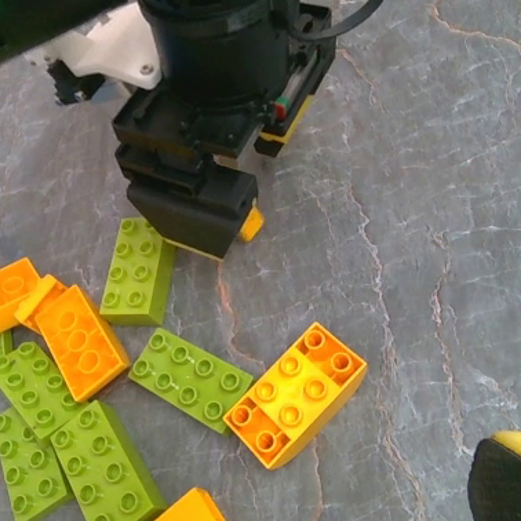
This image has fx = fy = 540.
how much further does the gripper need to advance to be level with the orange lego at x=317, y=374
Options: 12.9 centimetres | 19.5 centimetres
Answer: 12.9 centimetres
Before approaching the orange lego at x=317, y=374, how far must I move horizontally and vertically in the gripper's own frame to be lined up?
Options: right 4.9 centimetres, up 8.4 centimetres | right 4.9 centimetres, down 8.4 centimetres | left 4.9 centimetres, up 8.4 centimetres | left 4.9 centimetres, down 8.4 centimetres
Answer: right 4.9 centimetres, down 8.4 centimetres
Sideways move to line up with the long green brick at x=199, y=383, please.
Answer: left 0.5 centimetres
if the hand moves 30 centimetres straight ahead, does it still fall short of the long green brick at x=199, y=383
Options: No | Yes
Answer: No
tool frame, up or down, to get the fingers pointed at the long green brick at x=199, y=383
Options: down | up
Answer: down
